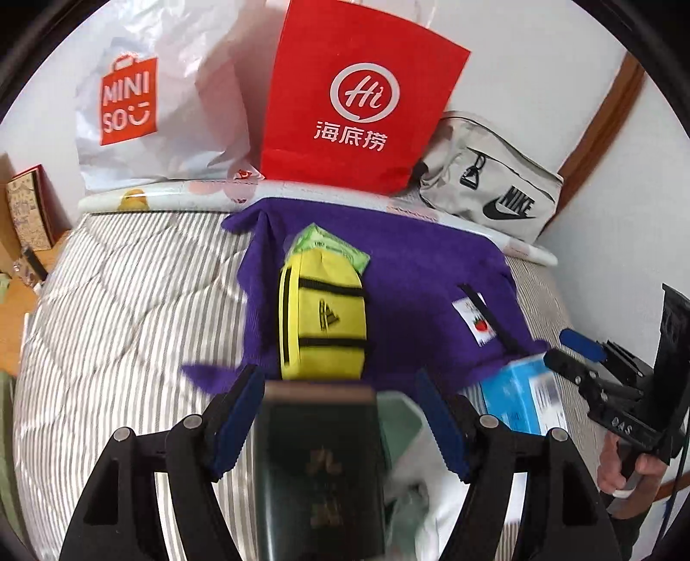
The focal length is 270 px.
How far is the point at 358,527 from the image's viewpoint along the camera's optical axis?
0.112m

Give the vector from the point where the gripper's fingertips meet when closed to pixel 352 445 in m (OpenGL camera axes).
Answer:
(0.007, -0.053, -0.011)

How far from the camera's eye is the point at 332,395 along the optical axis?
0.156 metres

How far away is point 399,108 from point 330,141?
10.3cm

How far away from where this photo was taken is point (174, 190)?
0.246 m

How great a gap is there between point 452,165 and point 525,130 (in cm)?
28.1

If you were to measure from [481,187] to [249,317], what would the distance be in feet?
1.275

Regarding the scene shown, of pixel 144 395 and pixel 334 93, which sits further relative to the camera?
pixel 334 93

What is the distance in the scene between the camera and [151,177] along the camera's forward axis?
0.231m

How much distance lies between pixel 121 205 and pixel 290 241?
22.8 centimetres

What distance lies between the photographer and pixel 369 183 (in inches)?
14.47

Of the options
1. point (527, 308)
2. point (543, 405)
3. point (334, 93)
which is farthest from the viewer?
point (527, 308)

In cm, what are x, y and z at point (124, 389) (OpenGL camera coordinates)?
(-18.6, -7.7, -16.1)

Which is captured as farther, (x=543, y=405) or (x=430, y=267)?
(x=430, y=267)

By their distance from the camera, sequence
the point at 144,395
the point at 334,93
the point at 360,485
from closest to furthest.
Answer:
the point at 360,485
the point at 144,395
the point at 334,93

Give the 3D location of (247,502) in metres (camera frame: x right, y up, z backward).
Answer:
(-0.072, -0.155, -0.149)

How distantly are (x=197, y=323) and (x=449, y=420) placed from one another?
0.716ft

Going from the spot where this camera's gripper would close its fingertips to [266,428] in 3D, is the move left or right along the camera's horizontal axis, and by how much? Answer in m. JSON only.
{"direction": "left", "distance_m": 0.042}

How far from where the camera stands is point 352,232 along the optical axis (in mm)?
307

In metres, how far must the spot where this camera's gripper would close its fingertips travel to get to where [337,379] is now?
0.053

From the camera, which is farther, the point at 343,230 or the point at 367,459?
the point at 343,230

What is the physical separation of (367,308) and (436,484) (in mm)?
179

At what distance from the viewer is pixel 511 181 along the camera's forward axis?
348 mm

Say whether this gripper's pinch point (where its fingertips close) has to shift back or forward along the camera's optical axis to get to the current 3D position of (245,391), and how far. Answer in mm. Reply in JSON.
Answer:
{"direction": "back", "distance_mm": 41}

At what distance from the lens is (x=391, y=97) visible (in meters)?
0.253

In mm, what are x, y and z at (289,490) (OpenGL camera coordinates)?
(-28, -105, -117)

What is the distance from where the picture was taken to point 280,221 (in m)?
0.273
